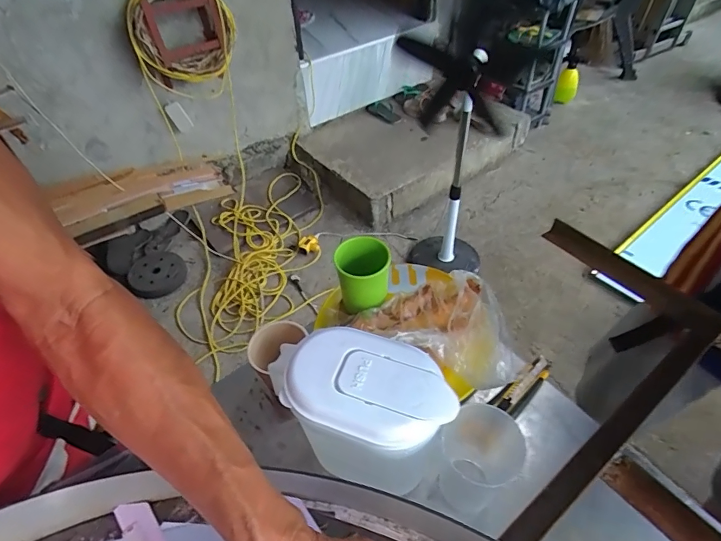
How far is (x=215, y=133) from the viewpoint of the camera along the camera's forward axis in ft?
5.755

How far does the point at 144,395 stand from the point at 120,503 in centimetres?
18.0

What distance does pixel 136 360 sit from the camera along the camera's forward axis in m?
0.296

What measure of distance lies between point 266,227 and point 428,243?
2.329 ft

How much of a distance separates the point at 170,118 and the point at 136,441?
1.609 metres

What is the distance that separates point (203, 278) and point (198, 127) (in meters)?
0.612

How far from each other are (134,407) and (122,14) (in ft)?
5.133

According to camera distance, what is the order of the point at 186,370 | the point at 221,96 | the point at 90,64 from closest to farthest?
the point at 186,370 → the point at 90,64 → the point at 221,96

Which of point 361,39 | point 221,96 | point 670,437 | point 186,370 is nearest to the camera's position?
point 186,370

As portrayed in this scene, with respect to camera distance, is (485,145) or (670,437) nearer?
(670,437)

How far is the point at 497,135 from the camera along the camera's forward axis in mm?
2031

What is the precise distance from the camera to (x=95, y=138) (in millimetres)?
1591

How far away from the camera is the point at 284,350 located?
409 mm

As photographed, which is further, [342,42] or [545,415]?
[342,42]

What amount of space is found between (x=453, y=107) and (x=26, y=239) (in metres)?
2.110

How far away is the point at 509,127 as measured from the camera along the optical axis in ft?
6.846

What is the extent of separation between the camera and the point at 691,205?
6.665ft

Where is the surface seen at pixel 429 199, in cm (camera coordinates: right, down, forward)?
(28.6, -29.3, 175.7)

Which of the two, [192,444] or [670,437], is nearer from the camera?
[192,444]

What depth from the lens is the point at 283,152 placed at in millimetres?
2052

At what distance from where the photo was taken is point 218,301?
5.478ft

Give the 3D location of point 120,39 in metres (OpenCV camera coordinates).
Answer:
(-0.808, -0.780, 1.435)

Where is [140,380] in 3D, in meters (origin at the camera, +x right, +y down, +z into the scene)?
(-0.151, 0.075, 0.291)
